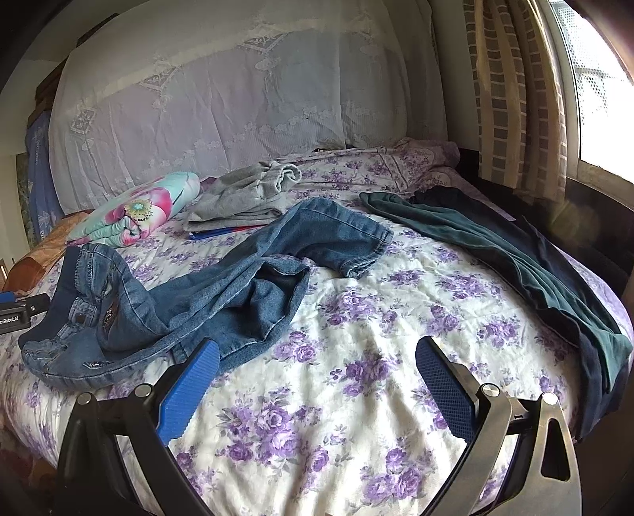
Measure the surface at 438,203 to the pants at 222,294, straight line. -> Approx. 57.9 cm.
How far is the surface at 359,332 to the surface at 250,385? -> Approx. 12.0 cm.
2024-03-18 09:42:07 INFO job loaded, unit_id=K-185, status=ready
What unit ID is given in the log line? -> The unit ID is K-185.
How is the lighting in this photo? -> Daylight from a bright, overexposed window, with darker corners.
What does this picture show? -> A gripper with two blue-padded fingers is held over a bed with a purple floral sheet, on which jeans, dark garments and other folded fabrics are lying.
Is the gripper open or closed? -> The gripper is open.
